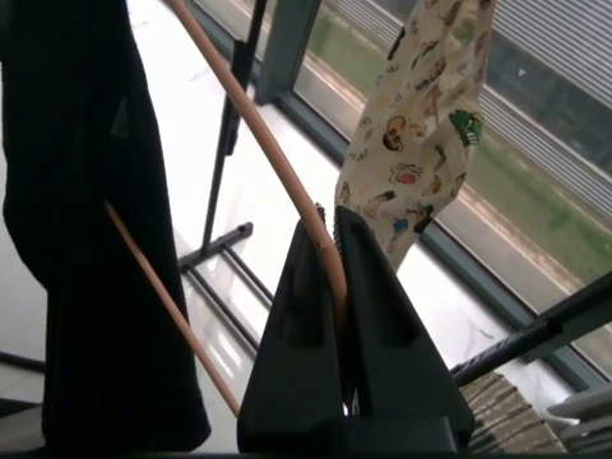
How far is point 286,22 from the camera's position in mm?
1621

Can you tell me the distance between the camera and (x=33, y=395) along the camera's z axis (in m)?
0.954

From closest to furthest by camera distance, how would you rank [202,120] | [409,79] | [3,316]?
[409,79], [3,316], [202,120]

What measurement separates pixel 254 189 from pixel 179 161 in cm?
29.8

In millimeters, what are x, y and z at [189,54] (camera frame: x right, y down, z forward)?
(-552, -829, 1935)

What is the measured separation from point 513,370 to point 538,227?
1.627 feet

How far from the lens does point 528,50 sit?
1233mm

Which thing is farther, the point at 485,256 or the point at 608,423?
the point at 485,256

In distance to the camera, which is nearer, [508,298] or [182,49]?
[508,298]

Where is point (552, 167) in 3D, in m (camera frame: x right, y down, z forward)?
(0.772, -0.194, 1.310)

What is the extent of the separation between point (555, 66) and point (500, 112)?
198 millimetres

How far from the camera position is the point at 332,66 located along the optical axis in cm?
177.6

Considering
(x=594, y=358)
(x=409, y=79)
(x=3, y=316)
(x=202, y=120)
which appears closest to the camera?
(x=409, y=79)

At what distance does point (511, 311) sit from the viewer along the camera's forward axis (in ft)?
4.951

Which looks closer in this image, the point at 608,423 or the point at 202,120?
the point at 608,423

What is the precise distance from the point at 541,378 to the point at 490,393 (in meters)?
0.706

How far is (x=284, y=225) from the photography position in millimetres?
1517

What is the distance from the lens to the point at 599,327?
1.229 metres

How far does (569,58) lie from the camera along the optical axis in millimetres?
1173

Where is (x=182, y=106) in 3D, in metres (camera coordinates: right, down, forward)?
(-0.514, -0.514, 1.713)

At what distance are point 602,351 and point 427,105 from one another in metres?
1.256

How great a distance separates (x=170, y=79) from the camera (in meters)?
1.788

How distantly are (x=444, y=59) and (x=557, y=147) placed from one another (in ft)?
3.052
